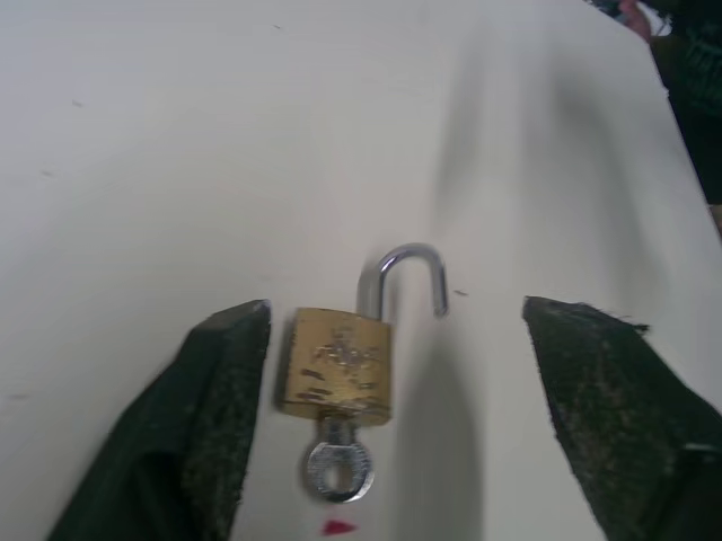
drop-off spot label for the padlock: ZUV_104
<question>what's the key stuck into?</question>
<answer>the bottom of the padlock</answer>
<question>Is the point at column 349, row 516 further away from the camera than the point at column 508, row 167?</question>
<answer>no</answer>
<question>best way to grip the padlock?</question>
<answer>by the sides of its body</answer>
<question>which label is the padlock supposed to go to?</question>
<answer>ZUV_104</answer>
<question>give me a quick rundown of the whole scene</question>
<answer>A brass padlock lies on a white surface with its shackle open and a silver key in the bottom. Two dark gripper fingers sit on either side of it. There's a small red mark near the key and a few dark specks on the surface.</answer>
